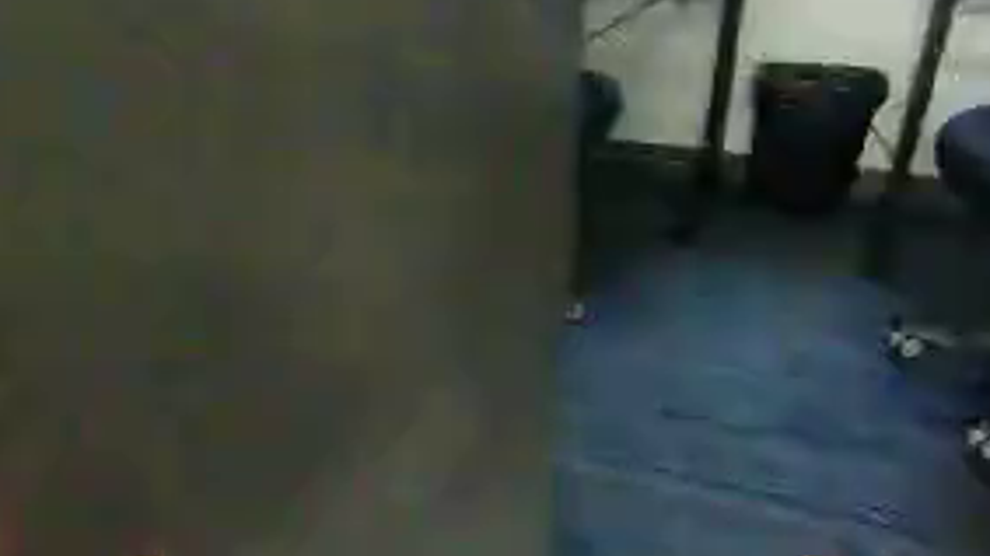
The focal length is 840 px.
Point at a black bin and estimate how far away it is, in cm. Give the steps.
Location: (816, 106)
Endpoints: (811, 209), (823, 63)
Span in pixels = √((823 − 811)² + (209 − 63)²) = 146 px
Real span ≈ 42.2 cm
Distance from the camera = focal length × real span / span in pixels = 840 × 42.2 / 146 = 242.8 cm
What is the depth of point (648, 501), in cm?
150.6
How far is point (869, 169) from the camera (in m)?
2.649
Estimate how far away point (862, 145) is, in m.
2.483
